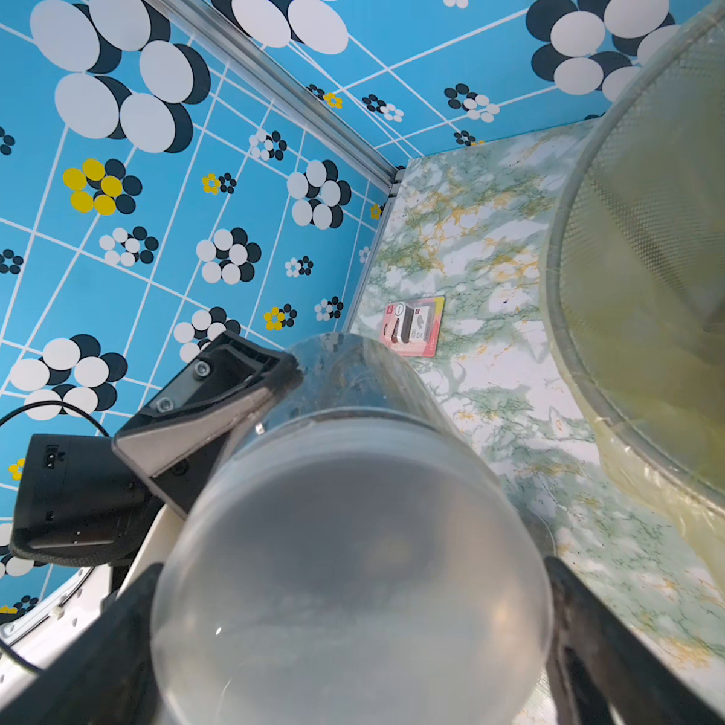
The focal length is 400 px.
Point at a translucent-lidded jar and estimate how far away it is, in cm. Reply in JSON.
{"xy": [286, 623], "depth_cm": 8.0}
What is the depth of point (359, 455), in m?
0.08
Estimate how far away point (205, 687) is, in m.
0.08
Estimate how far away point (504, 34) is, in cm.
49.0
